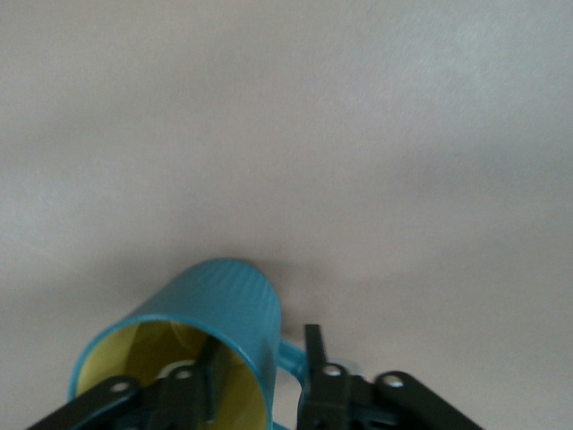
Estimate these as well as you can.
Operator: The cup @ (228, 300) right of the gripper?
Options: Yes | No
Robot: No
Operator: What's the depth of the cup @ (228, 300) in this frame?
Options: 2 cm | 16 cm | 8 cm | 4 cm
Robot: 16 cm
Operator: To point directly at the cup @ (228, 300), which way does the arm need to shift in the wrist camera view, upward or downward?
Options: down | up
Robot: up
